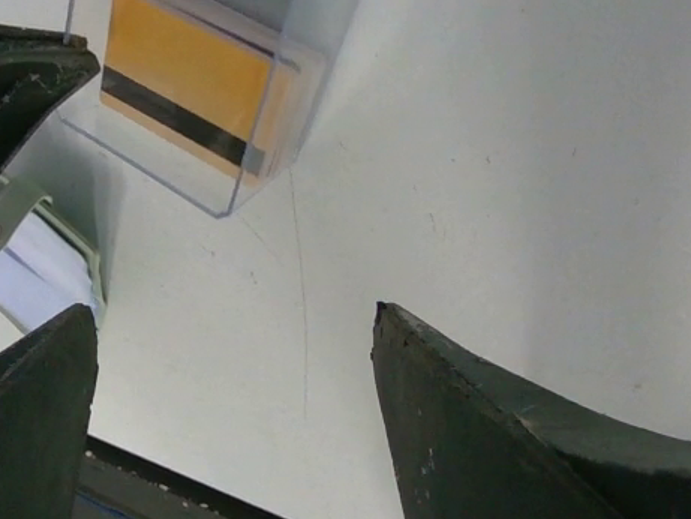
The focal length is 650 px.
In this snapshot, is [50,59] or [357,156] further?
[357,156]

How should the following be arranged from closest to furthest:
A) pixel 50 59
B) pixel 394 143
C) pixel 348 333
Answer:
1. pixel 50 59
2. pixel 394 143
3. pixel 348 333

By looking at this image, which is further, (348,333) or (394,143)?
(348,333)

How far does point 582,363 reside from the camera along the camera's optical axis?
0.964 feet

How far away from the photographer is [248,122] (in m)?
0.257

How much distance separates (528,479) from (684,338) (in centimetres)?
22.5

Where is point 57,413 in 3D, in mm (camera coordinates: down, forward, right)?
(27, 107, -50)

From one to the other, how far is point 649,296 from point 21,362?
240 mm

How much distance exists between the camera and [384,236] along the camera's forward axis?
30.2 centimetres

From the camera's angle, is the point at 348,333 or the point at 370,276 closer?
the point at 370,276

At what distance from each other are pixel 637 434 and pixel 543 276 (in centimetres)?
20.2

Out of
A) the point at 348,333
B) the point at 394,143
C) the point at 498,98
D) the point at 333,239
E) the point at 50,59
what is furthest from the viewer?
the point at 348,333

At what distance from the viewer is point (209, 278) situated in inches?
14.12

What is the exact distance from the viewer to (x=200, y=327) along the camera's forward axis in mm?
380

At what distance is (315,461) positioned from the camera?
0.394 m

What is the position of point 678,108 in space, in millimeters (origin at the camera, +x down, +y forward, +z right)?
(-51, 236, 110)

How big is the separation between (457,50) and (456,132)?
0.106ft

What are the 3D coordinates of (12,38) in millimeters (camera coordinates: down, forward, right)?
(-83, 221, -124)

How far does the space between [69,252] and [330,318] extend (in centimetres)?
15.5

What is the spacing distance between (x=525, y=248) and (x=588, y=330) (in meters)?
0.043

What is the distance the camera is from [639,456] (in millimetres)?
69

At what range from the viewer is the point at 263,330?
36.1 cm

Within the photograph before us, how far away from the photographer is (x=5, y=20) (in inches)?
13.01
